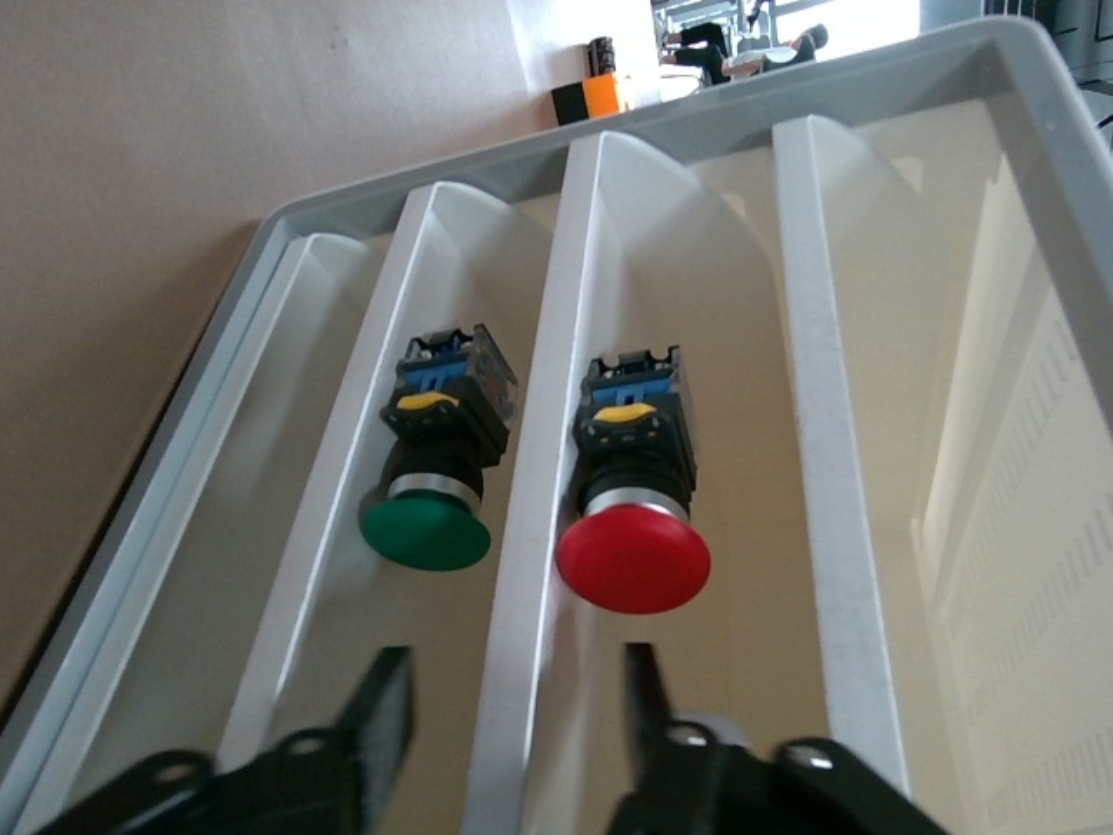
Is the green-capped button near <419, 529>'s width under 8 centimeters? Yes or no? yes
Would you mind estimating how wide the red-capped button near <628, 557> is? approx. 3.6 centimeters
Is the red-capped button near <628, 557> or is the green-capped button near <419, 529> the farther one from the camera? the green-capped button
